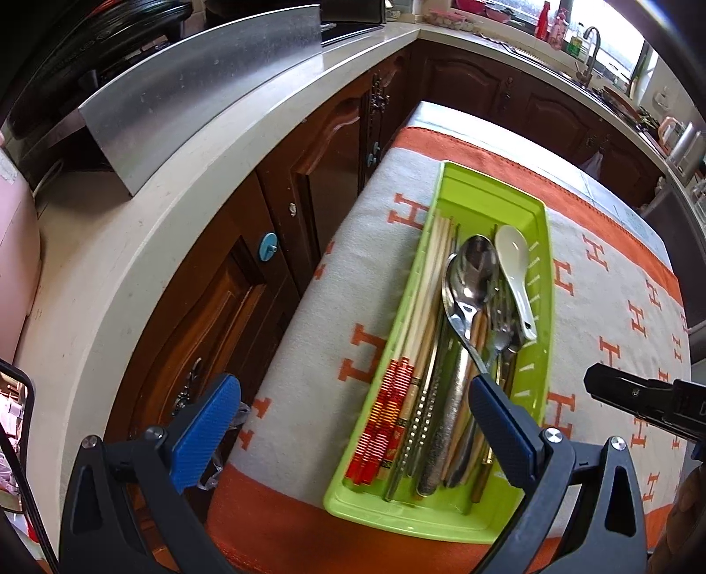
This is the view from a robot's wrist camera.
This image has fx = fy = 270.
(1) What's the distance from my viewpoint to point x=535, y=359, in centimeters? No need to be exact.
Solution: It's about 16 cm away.
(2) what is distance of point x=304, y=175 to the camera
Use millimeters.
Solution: Estimated at 350 mm.
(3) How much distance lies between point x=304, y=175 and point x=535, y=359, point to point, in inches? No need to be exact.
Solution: They're about 14 in apart.
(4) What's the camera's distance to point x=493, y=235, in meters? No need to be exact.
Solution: I'd estimate 0.24 m.
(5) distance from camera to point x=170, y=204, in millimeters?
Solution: Maybe 136 mm.
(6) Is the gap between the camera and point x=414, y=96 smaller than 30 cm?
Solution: no
